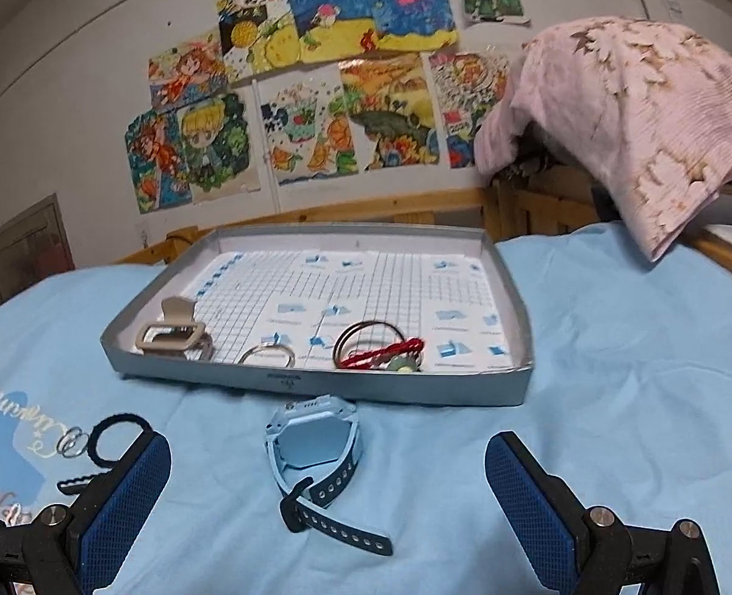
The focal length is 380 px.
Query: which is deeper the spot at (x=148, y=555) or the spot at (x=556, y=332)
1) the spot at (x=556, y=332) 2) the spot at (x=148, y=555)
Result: 1) the spot at (x=556, y=332)
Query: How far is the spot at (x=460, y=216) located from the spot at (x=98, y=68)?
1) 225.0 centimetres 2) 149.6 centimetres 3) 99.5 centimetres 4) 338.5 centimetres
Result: 2) 149.6 centimetres
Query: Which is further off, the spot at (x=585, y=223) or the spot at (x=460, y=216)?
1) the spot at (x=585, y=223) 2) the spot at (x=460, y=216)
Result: 2) the spot at (x=460, y=216)
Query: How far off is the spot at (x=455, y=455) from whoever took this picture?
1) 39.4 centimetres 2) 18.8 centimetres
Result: 2) 18.8 centimetres
